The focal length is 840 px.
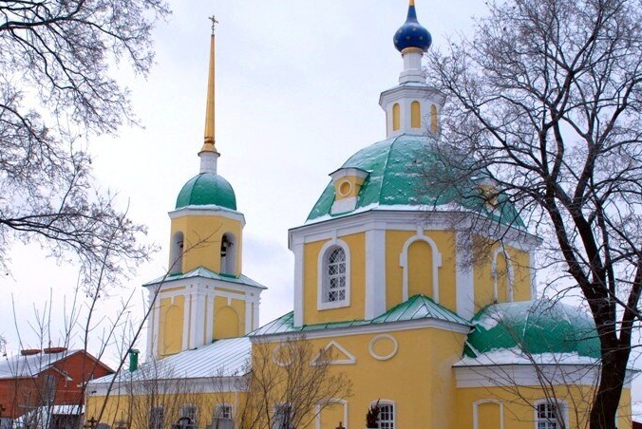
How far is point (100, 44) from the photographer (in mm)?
13800

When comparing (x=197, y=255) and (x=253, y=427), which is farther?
(x=197, y=255)

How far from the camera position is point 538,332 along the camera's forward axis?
24469mm

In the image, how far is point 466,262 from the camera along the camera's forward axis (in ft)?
56.1

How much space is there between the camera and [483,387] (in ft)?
80.2

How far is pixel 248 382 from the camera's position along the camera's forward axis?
27.9 meters

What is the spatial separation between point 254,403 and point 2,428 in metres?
12.5

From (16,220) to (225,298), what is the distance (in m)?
26.5

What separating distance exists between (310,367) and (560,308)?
25.0 ft

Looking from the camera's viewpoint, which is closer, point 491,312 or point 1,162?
point 1,162

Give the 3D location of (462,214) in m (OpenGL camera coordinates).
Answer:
(2.83, 0.01, -16.97)

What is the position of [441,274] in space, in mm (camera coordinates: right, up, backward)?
(3787, -1903, -26596)

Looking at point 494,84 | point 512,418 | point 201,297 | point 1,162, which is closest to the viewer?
point 1,162

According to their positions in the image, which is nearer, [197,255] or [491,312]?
[491,312]

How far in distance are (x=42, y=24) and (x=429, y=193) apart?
26.6ft

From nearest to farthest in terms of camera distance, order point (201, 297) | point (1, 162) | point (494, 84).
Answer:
1. point (1, 162)
2. point (494, 84)
3. point (201, 297)

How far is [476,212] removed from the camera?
1688 cm

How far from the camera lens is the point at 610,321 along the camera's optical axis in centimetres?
1492

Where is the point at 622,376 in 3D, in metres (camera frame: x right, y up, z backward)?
(5.33, -2.86, -14.91)

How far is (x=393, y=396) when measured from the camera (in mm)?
24737

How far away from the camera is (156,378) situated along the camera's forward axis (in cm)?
2438

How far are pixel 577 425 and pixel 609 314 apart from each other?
93.7 inches

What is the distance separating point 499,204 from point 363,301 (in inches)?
433
